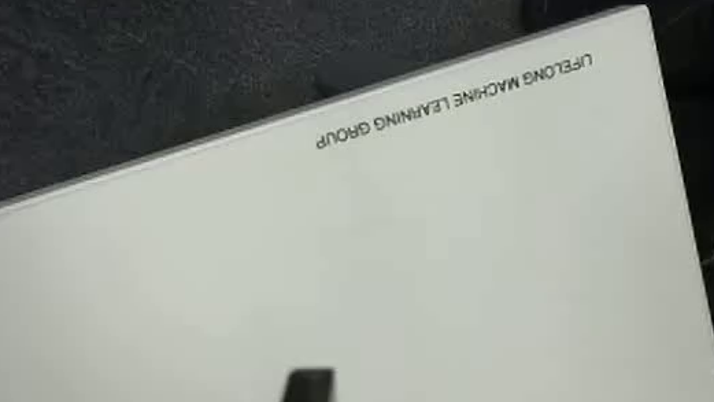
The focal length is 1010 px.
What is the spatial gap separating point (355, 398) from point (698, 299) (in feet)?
0.669

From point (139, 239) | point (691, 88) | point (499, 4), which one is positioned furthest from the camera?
point (499, 4)

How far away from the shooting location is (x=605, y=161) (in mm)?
541

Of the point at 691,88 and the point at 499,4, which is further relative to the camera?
the point at 499,4

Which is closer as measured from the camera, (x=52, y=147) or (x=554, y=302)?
(x=554, y=302)

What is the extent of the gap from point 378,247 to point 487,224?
60 mm

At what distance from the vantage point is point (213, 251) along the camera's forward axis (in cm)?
51.8

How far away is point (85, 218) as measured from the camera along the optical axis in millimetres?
505

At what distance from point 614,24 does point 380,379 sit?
22.6cm

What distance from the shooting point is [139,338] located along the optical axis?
519 millimetres

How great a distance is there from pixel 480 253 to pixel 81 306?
20.9cm

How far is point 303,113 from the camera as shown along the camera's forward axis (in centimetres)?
51.0

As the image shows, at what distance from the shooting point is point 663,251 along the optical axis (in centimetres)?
55.7

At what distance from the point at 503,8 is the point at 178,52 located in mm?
406

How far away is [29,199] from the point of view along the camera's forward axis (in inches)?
19.78

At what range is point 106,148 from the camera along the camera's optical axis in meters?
1.228

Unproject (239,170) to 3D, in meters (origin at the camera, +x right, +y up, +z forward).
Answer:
(-0.059, 0.015, 0.511)

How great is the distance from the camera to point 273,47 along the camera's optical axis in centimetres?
124.1

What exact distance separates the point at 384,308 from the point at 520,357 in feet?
0.274

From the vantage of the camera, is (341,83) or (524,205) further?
(341,83)

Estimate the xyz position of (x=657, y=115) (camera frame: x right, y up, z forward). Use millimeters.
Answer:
(162, 46, 541)

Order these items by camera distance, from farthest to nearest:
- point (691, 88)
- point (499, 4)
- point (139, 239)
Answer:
point (499, 4) → point (691, 88) → point (139, 239)

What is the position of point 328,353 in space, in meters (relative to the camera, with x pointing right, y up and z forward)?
(-0.015, -0.082, 0.537)
